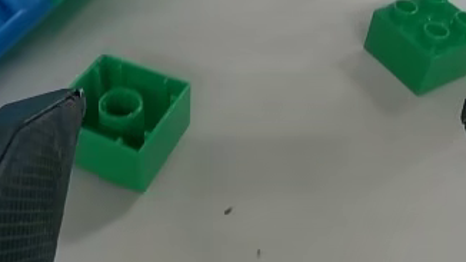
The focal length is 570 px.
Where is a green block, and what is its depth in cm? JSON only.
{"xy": [430, 42], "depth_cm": 19.9}
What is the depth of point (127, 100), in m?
0.171
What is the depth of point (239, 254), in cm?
15.7
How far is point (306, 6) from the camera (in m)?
0.245
